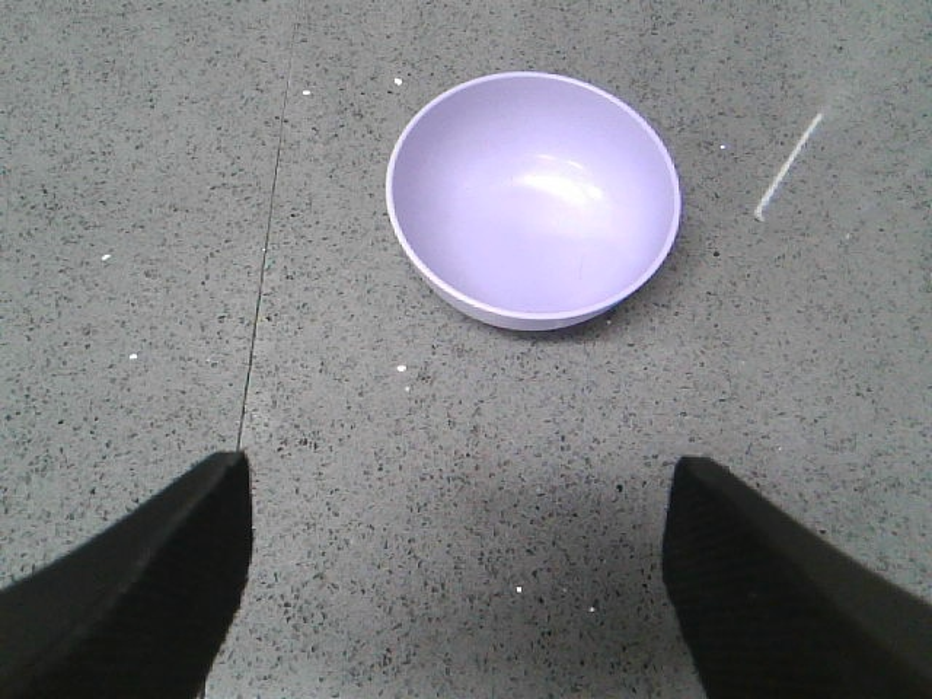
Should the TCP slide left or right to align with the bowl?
Right.
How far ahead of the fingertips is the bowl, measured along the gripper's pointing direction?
About 27.4 centimeters.
